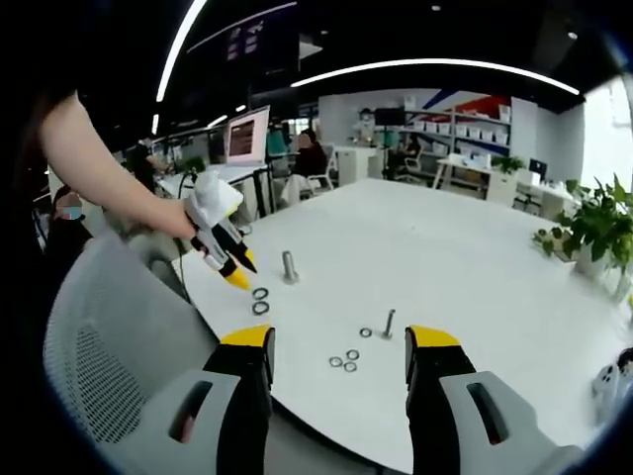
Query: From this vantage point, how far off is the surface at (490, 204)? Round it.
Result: ~0.87m.
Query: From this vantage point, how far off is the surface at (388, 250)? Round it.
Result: ~0.52m.
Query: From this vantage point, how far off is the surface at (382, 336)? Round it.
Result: ~0.29m.
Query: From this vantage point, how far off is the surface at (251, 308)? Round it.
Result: ~0.36m.
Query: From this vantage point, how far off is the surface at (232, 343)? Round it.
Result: ~0.08m.
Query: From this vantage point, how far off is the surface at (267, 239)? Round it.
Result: ~0.60m.
